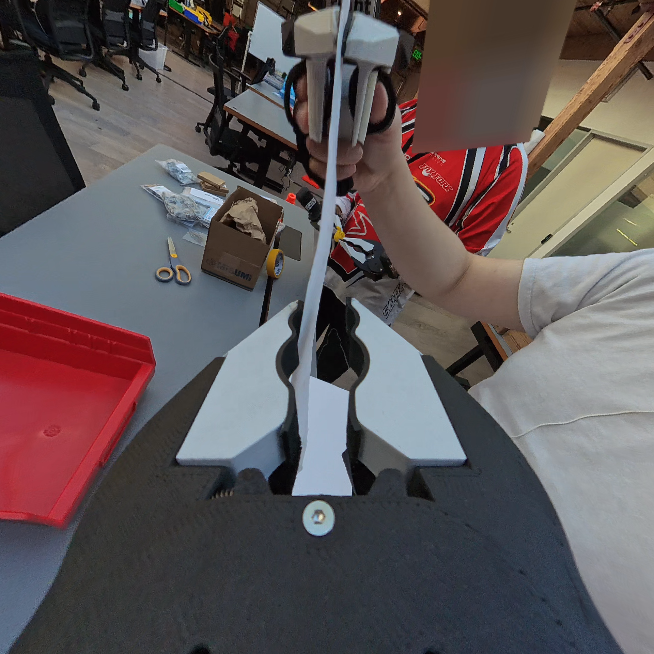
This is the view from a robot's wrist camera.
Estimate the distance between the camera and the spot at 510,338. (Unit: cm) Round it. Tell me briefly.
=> 168 cm, roughly.
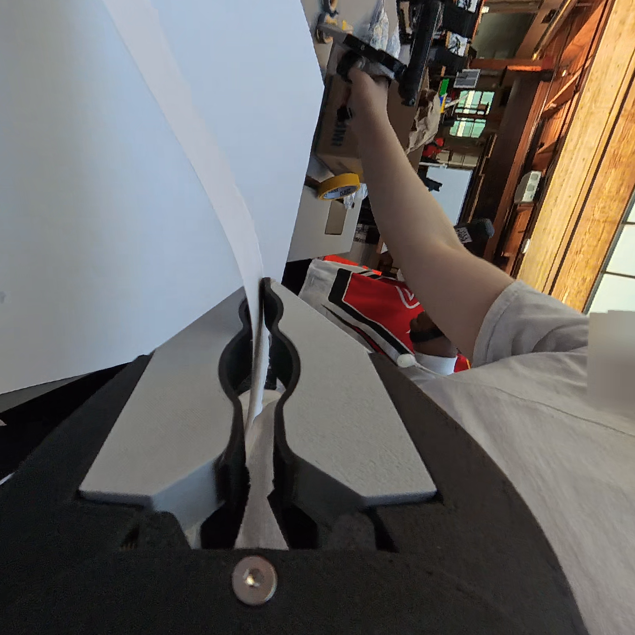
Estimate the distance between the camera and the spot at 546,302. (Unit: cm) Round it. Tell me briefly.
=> 48 cm, roughly.
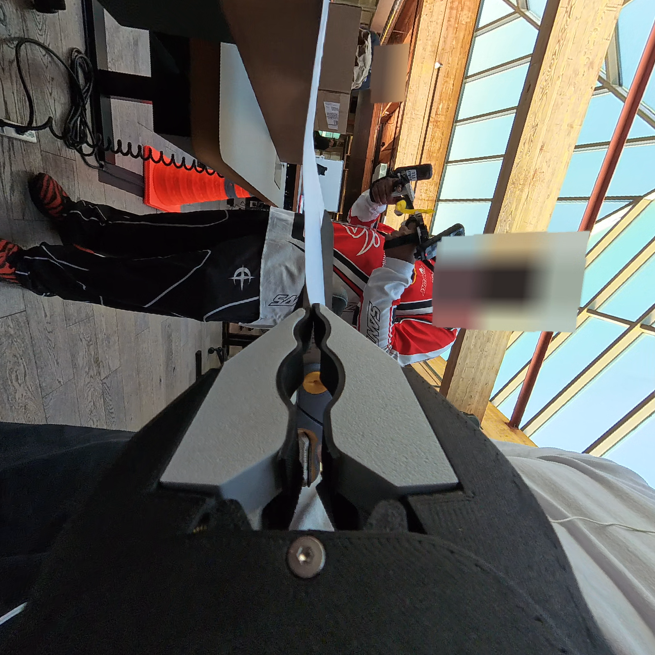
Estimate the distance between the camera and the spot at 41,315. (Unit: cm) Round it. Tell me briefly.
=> 105 cm, roughly.
